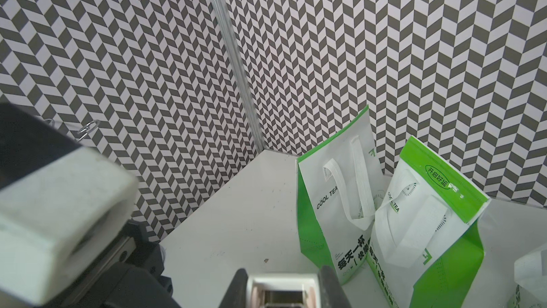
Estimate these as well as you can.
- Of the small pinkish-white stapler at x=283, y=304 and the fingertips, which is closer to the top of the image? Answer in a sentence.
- The fingertips are nearer the top of the image than the small pinkish-white stapler at x=283, y=304.
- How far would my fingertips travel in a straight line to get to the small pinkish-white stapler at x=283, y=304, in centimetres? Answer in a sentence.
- The straight-line distance between the gripper tips and the small pinkish-white stapler at x=283, y=304 is 1.4 cm.
